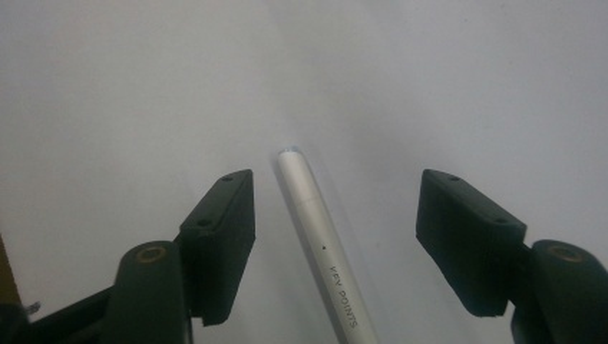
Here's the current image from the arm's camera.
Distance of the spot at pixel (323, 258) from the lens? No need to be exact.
Estimated at 142 mm.

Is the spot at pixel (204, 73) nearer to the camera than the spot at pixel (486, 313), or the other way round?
It's the spot at pixel (486, 313).

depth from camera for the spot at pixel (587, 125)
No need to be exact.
179 mm or so.

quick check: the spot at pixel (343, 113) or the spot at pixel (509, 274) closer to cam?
The spot at pixel (509, 274) is closer to the camera.

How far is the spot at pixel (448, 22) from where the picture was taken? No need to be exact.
It's 185 mm away.

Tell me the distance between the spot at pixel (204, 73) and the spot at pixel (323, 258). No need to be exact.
About 112 mm, straight-line.

